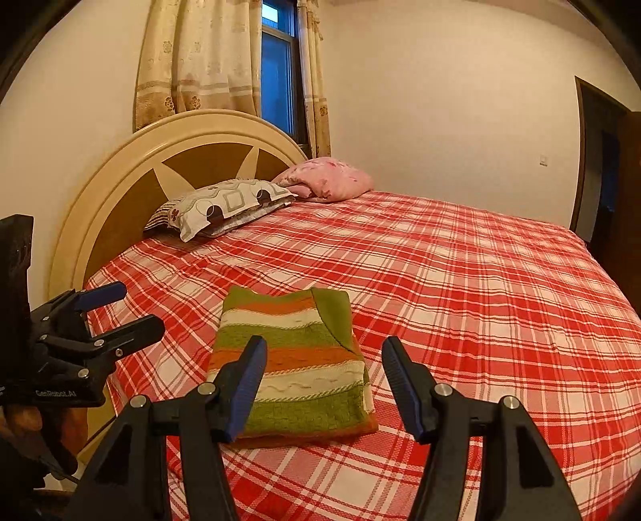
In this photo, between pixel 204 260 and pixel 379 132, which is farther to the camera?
pixel 379 132

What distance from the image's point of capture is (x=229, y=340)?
31.7 cm

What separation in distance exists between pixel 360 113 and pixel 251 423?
2.26 meters

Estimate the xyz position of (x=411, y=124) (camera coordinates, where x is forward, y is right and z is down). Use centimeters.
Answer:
(170.8, 74.9, -128.5)

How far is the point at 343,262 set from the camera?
0.62m

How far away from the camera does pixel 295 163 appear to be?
5.244ft

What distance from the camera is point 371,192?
141.0 centimetres

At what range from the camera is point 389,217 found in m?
0.97

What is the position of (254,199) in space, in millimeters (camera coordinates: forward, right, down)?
(938, -277, -311)

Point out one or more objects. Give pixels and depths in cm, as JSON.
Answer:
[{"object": "sweater", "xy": [293, 361], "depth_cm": 29.2}, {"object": "bed", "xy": [481, 281], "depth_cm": 52.4}]

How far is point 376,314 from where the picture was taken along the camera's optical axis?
1.460 feet

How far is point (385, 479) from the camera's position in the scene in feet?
0.62

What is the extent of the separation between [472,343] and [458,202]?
76.18 inches

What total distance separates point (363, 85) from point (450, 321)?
2.14 metres

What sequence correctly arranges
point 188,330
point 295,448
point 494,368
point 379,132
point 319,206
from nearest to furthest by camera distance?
point 295,448
point 494,368
point 188,330
point 319,206
point 379,132

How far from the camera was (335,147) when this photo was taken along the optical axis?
198.2cm

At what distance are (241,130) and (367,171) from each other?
49.53 inches

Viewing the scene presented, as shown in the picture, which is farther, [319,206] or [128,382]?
[319,206]
